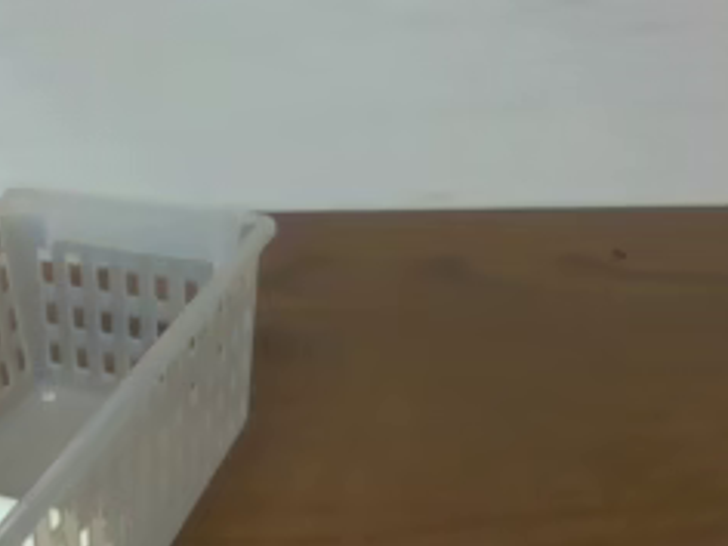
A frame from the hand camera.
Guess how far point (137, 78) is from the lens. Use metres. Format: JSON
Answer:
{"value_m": 0.575}
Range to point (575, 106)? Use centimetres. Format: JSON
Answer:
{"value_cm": 61.2}
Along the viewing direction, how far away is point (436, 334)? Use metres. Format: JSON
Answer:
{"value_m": 0.500}
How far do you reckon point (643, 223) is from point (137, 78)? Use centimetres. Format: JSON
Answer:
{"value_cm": 31.0}
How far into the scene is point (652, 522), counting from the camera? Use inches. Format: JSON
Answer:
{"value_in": 15.0}
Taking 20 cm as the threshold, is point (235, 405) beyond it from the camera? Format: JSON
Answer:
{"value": true}
